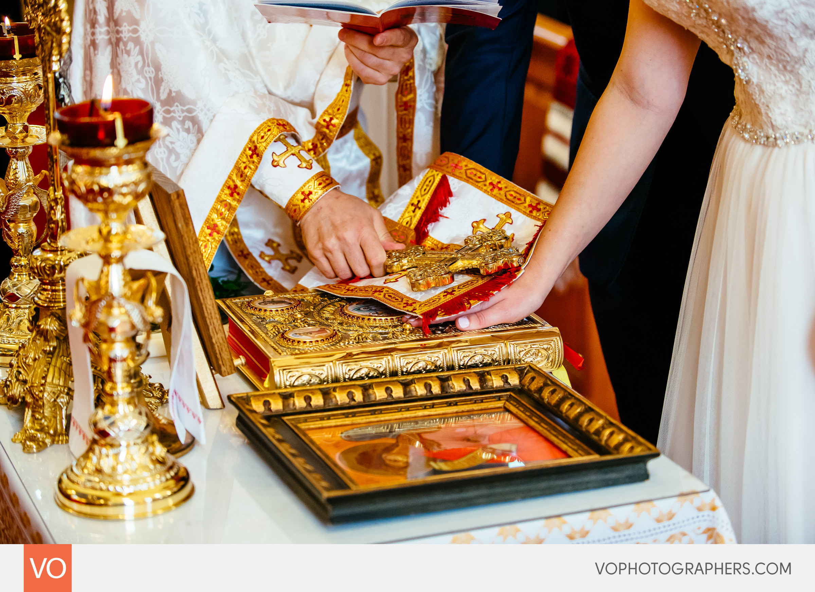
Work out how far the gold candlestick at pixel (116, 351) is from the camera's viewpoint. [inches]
37.5 in

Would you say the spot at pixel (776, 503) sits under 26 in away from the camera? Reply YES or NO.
NO

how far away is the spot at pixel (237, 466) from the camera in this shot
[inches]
41.4 in

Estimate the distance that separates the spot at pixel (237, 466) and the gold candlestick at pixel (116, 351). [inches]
6.4 in

